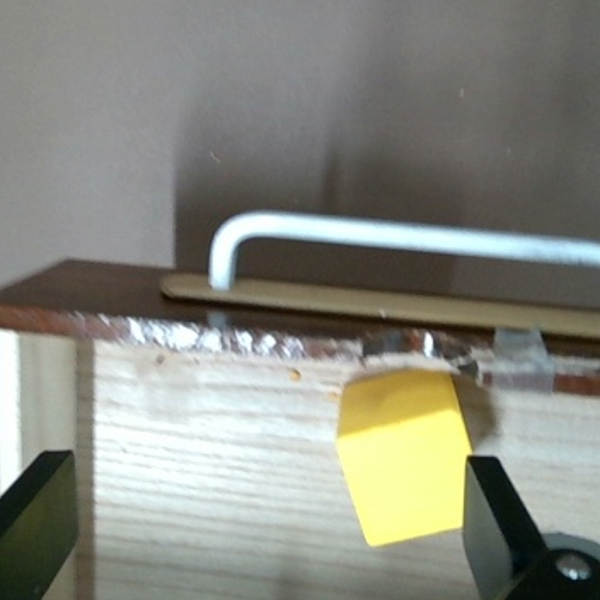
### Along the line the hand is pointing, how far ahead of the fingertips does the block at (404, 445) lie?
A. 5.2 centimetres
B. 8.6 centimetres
B

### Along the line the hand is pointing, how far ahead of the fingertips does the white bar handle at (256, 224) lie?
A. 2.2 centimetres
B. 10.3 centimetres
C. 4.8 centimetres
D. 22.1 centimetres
B

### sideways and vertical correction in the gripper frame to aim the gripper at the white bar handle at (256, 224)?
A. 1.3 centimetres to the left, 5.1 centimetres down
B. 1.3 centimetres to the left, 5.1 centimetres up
B

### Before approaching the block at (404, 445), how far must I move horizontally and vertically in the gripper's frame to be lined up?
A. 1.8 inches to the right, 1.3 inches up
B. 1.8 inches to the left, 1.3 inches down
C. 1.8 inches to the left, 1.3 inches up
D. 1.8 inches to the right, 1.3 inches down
D

